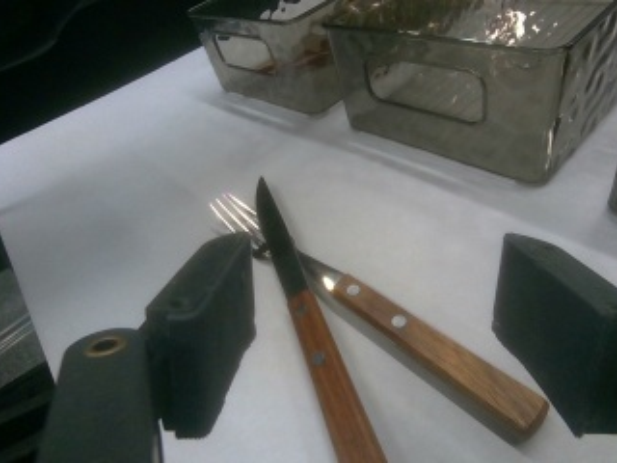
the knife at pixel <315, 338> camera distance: 7.0 in
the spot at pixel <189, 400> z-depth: 2.8 in
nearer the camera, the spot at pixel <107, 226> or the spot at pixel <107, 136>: the spot at pixel <107, 226>
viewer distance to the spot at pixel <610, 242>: 7.2 in
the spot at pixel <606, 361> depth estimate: 2.5 in
